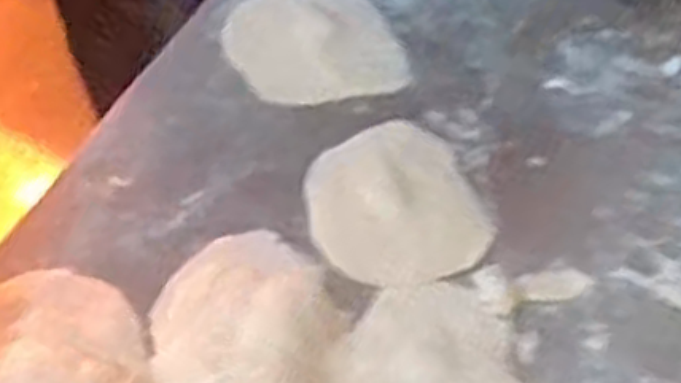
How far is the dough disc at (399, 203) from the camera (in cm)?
64.4
